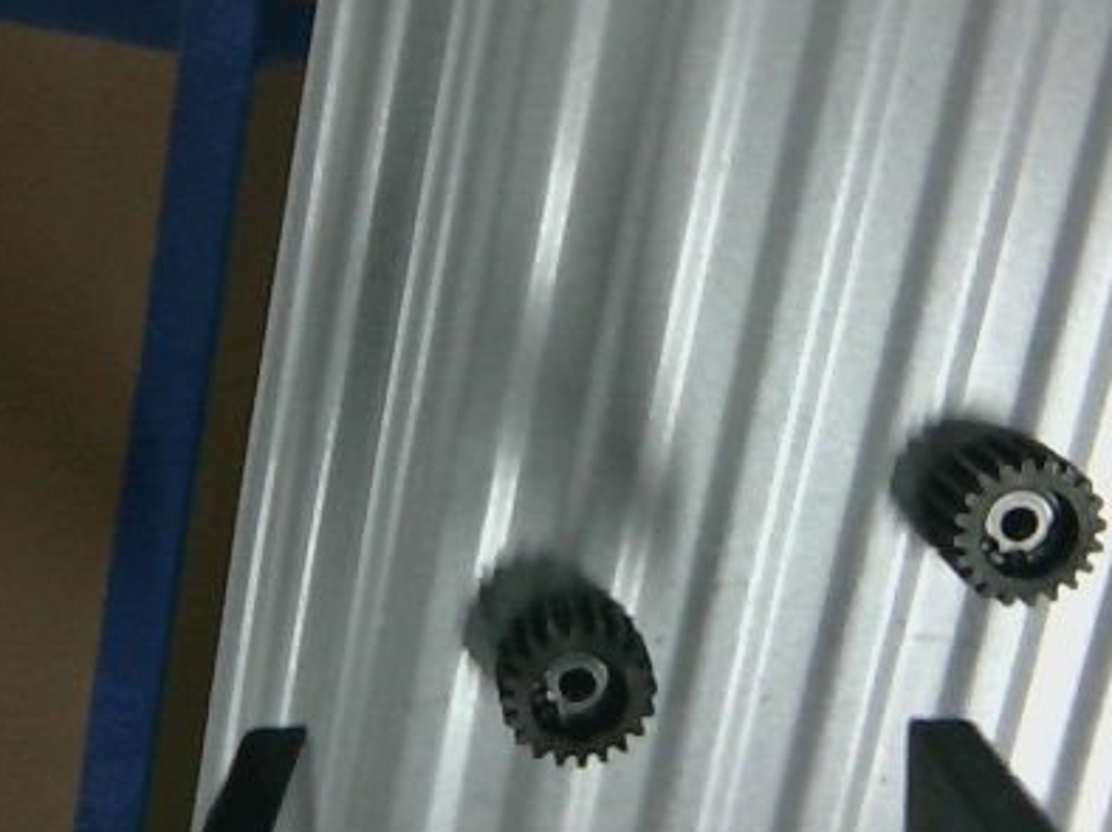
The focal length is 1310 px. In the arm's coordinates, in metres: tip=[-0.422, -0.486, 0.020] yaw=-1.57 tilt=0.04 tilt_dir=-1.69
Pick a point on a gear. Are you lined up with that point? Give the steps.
Gear: at (574, 667)
Going straight down, the gripper lands at: (590, 717)
Error right in the image ≈ -0.002 m
Error up in the image ≈ 0.006 m
Image right, in the arm's axes = (cos(yaw), sin(yaw)) = (cos(-1.57), sin(-1.57)) = (0.001, -1.000)
Image up, in the arm's axes = (-sin(yaw), cos(yaw)) = (1.000, 0.001)
Move = error right · image right + error up · image up = -0.002 · (0.001, -1.000) + 0.006 · (1.000, 0.001) = (0.006, 0.002) m
Goal = tip + move = (-0.422, -0.486) + (0.006, 0.002) = (-0.416, -0.484) m
Distance to move = √(0.006² + 0.002²) = 0.006 m
Lined up (within 0.02 m)? 0.006 < 0.02, so yes
